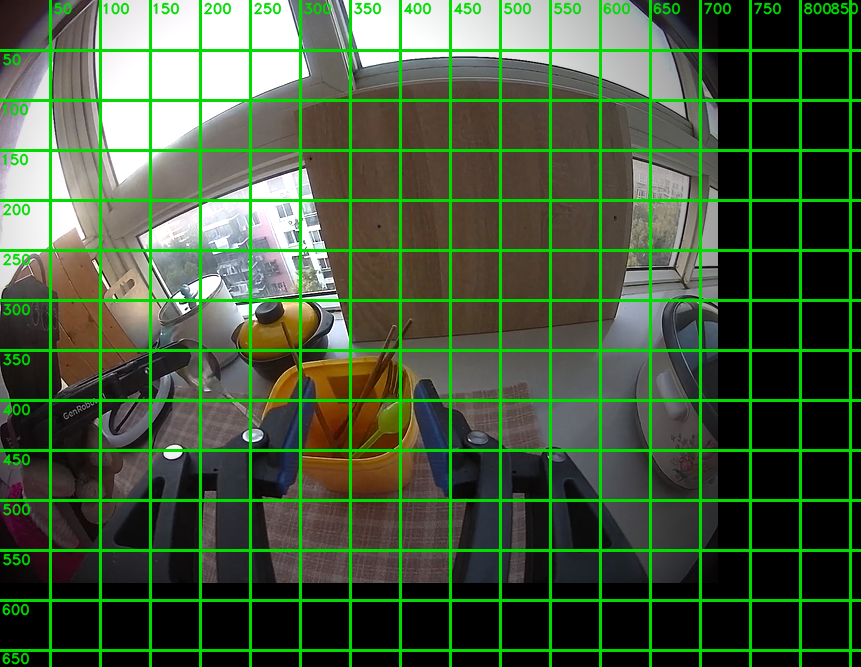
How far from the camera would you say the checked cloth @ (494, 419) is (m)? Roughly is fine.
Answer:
Maybe 0.32 m.
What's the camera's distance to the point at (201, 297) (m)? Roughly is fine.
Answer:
0.48 m.
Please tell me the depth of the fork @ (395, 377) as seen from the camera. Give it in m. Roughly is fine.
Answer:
The camera is 0.27 m from the fork @ (395, 377).
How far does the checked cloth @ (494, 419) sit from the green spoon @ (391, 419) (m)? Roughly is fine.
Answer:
About 0.18 m, straight-line.
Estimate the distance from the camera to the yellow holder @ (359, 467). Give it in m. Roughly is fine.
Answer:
The camera is 0.19 m from the yellow holder @ (359, 467).
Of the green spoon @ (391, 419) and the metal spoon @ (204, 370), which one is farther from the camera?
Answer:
That's the green spoon.
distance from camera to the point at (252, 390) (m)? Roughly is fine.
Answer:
0.47 m from the camera.
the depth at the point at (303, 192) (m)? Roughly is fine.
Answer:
Depth: 0.50 m.
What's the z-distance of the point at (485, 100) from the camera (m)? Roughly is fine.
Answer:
That's 0.27 m.
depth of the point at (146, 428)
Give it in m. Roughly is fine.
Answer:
It's about 0.39 m away.
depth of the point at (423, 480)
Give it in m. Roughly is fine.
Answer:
I'd say 0.28 m.
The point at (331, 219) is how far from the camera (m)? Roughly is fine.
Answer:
Its depth is about 0.40 m.
